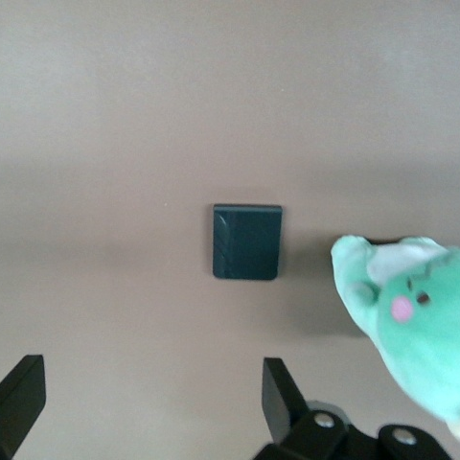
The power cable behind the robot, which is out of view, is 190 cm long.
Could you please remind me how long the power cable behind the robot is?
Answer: The power cable behind the robot is 190 cm long.
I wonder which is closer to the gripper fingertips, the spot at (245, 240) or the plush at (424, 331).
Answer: plush
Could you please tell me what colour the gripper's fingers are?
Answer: The gripper's fingers are black.
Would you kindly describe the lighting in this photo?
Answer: The lighting is soft and fairly dim, with faint shadows on the surface.
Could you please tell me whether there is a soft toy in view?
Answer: Yes, there is a soft toy at the right side of the photo.
